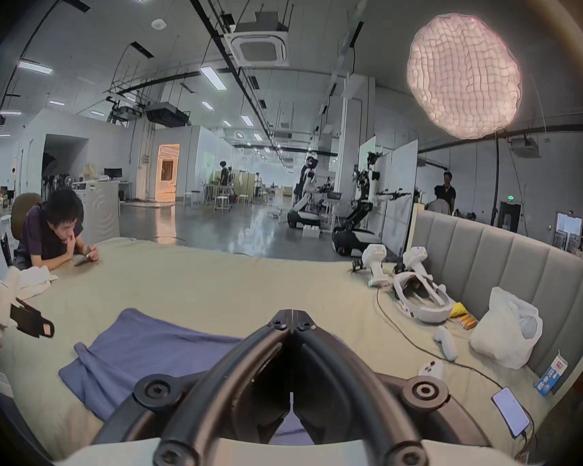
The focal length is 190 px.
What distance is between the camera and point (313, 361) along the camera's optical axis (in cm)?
7.0

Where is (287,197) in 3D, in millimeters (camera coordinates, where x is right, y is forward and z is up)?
(-141, 6551, 1212)

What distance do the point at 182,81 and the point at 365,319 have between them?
777.6 centimetres

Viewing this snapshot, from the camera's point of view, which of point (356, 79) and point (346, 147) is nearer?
point (356, 79)

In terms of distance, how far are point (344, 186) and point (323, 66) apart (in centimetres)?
382.9

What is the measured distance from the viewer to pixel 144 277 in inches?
24.60

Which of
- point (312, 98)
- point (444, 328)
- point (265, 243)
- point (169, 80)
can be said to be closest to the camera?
point (444, 328)

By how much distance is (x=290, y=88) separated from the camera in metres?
5.710

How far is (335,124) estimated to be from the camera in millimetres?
6110

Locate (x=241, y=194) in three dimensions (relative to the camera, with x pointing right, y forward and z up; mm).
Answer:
(-1735, 6468, 1324)

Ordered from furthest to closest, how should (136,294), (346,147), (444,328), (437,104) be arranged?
1. (346,147)
2. (437,104)
3. (136,294)
4. (444,328)

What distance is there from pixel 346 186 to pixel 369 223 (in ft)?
6.420

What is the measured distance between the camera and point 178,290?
600 millimetres

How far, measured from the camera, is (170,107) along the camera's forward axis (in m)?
4.596

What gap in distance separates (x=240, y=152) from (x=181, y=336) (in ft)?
23.650

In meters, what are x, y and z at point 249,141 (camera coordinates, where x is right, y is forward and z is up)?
(-1.687, 7.004, 3.603)

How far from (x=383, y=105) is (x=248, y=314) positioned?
24.148 feet

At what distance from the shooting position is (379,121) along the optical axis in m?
5.509

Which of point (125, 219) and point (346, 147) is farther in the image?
point (346, 147)

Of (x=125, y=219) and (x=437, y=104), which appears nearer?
(x=437, y=104)

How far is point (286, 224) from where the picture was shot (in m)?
4.419

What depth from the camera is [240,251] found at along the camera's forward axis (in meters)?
2.543

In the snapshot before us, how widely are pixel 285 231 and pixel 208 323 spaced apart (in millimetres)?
3384
